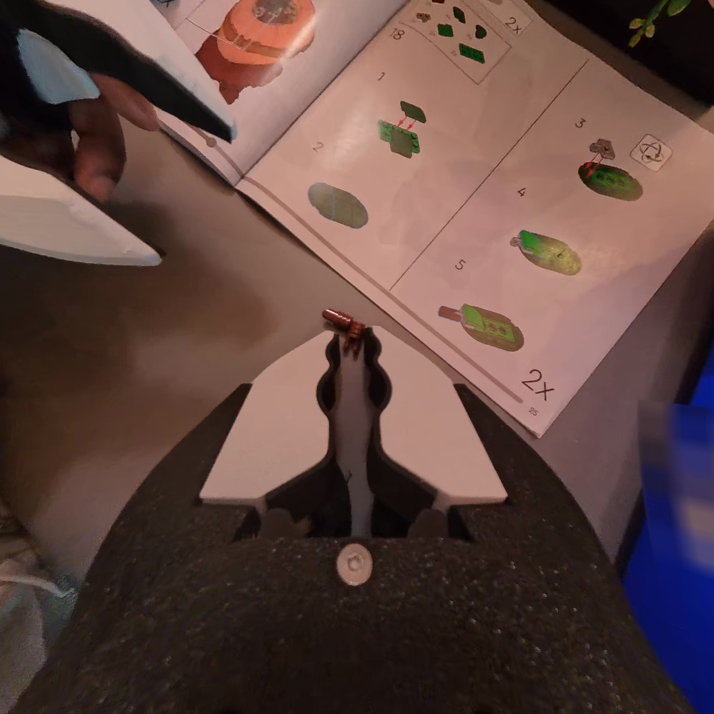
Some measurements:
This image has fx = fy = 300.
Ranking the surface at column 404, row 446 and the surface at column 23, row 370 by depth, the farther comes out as the surface at column 23, row 370.
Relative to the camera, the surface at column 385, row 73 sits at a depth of 6.2 inches.
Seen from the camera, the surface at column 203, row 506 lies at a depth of 2.4 inches.
